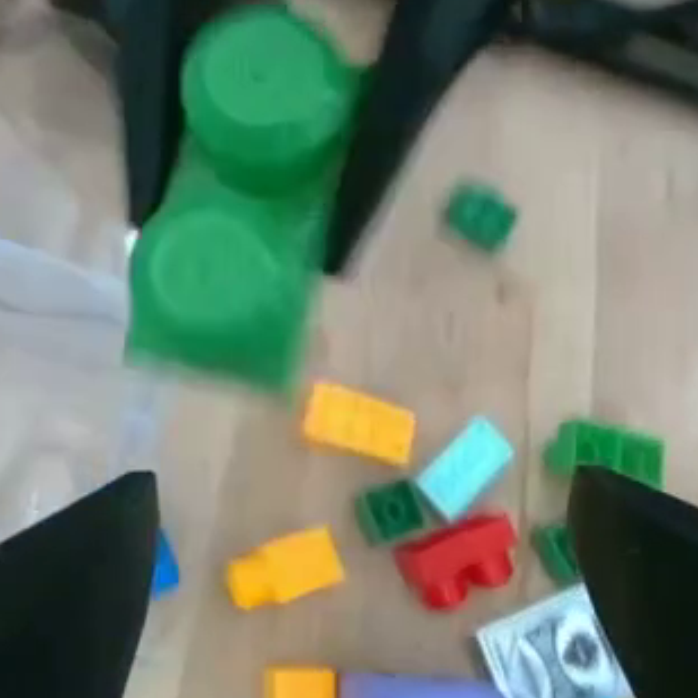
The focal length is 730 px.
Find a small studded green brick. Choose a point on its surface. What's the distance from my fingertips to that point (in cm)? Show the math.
Where the fingertips would meet: at (360, 492), depth ~ 11.0 cm
Small studded green brick: at (389, 507), depth ~ 42.3 cm
Ahead = object depth - fingertip depth = 42.3 - 11.0 = 31.3 cm
Right of the fingertips ~ 4.6 cm
Down from the fingertips ~ 6.3 cm
Distance = sqrt(ahead**2 + right**2 + down**2) = sqrt(31.3**2 + 4.6**2 + 6.3**2) = 32.3 cm
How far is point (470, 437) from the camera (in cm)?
45.5
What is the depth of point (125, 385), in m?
0.424
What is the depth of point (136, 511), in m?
0.095
